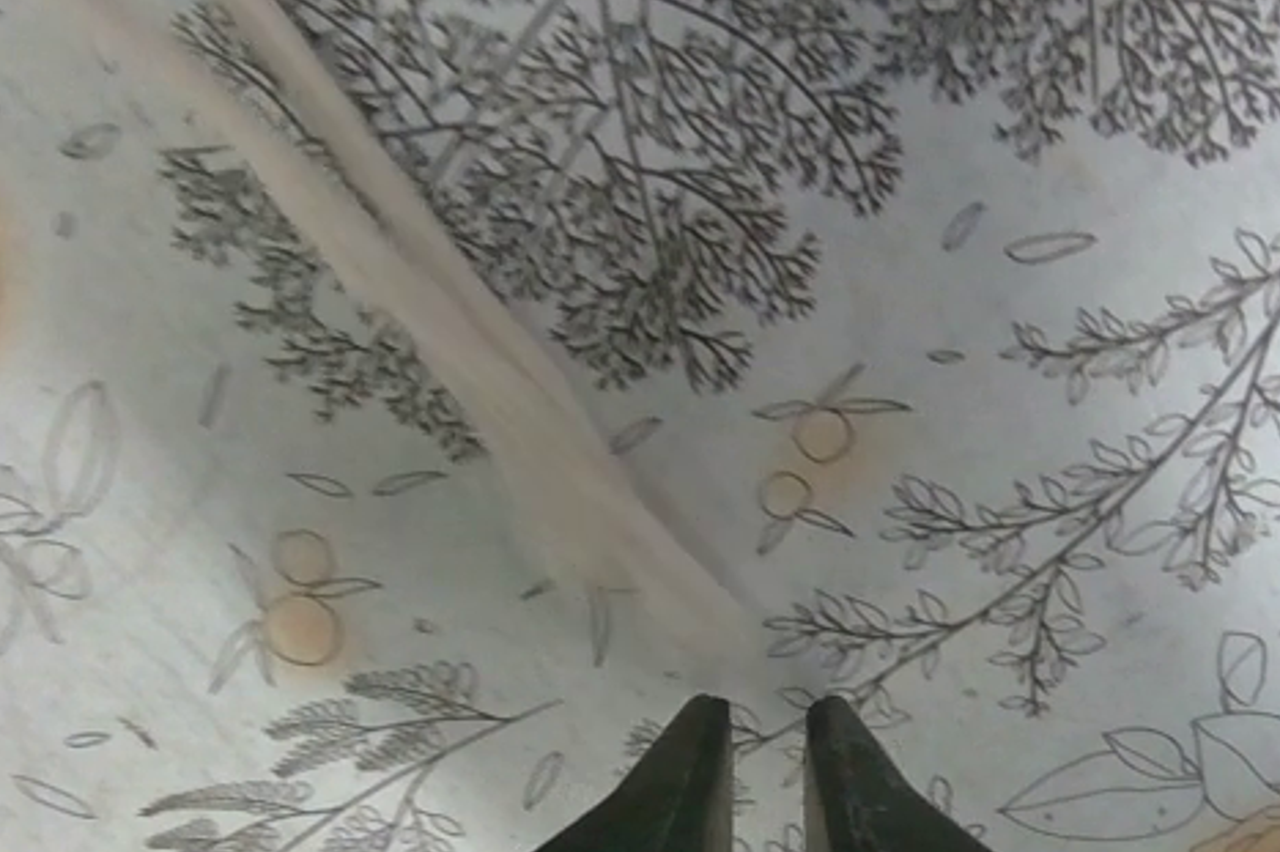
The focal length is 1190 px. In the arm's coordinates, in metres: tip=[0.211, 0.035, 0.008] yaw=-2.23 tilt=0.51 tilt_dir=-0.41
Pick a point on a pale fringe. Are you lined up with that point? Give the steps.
Pale fringe: at (604, 549)
Going straight down, the gripper lands at: (774, 698)
Gap right in the picture ≈ -0.022 m
Gap up in the picture ≈ 0.020 m
Picture right, in the arm's axes = (cos(yaw), sin(yaw)) = (cos(-2.23), sin(-2.23)) = (-0.612, -0.790)
Picture up, in the arm's axes = (-sin(yaw), cos(yaw)) = (0.790, -0.612)
Move = gap right * picture right + gap up * picture up = -0.022 * (-0.612, -0.790) + 0.020 * (0.790, -0.612) = (0.029, 0.005) m
New position = tip + move = (0.211, 0.035) + (0.029, 0.005) = (0.240, 0.040) m
Distance to move = sqrt(0.029^2 + 0.005^2) = 0.029 m
Lined up (within 0.02 m)? 0.029 >= 0.02, so no
